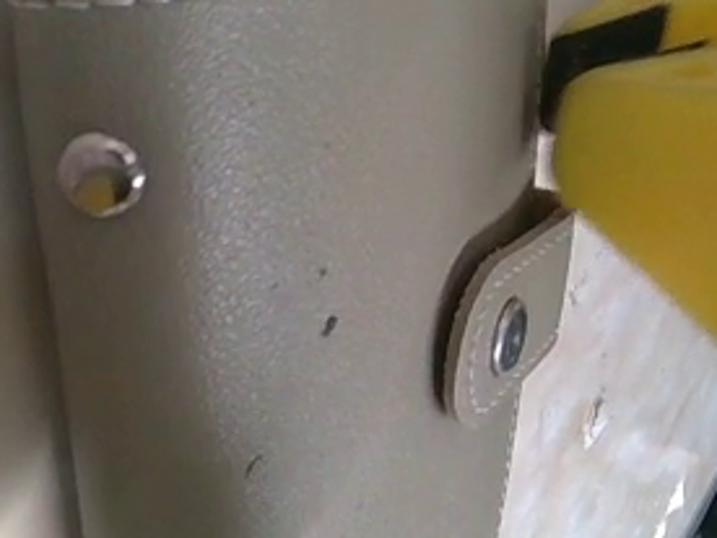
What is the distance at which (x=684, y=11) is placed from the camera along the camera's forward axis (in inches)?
5.46

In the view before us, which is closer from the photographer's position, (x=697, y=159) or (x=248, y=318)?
(x=248, y=318)

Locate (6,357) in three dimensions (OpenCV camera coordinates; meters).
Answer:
(-0.032, 0.008, 0.090)

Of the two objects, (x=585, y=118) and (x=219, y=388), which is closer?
(x=219, y=388)

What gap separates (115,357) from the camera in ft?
0.279

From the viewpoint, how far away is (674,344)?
0.274 meters

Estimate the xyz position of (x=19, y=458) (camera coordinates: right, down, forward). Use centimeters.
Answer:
(-3.2, 1.8, 9.4)

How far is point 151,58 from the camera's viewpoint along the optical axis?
75mm

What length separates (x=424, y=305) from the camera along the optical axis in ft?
0.378

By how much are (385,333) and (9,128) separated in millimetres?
45

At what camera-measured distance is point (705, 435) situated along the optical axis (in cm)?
32.6

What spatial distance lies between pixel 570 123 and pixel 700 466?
0.766 ft

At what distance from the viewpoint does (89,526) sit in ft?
0.316

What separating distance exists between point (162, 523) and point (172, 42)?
44 mm

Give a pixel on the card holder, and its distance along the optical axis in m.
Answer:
(284, 380), 0.095 m

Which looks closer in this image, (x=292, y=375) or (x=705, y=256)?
(x=292, y=375)

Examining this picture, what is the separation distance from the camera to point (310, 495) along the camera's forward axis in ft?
0.340

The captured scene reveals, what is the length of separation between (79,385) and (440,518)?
63 mm
